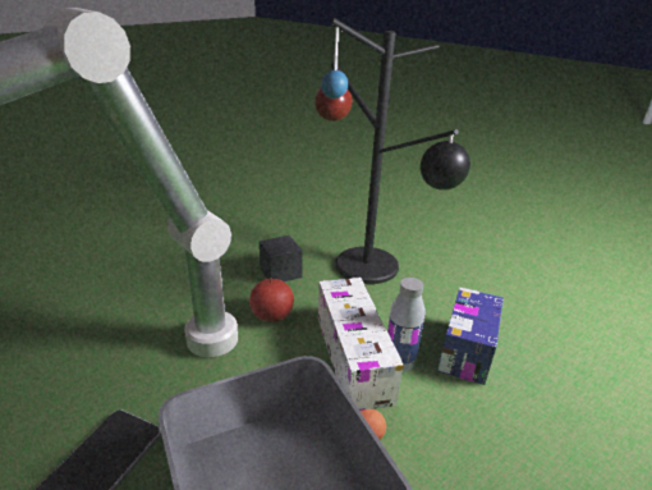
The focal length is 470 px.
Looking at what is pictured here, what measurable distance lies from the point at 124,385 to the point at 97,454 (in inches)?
4.63

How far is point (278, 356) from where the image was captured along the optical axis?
0.70 m

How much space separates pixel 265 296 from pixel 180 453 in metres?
0.27

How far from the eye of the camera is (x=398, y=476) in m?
0.45

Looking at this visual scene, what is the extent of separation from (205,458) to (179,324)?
26.7 cm

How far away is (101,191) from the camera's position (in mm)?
1204

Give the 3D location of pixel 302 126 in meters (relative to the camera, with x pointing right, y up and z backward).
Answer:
(-0.088, 0.432, -1.748)

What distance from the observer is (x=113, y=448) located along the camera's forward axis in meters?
0.54

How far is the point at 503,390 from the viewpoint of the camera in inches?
26.19

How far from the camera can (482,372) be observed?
0.66 metres

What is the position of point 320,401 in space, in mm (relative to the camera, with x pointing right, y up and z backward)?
(-8, -203, -607)

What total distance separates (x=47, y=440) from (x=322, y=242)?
0.62 meters

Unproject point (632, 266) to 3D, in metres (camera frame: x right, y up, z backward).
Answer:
(0.601, -0.044, -0.968)

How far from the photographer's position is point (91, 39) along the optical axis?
42.9cm

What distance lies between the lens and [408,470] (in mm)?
549

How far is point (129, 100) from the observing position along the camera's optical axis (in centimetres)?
48.2

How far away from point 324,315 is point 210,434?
0.25 metres

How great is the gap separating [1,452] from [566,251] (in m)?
1.03
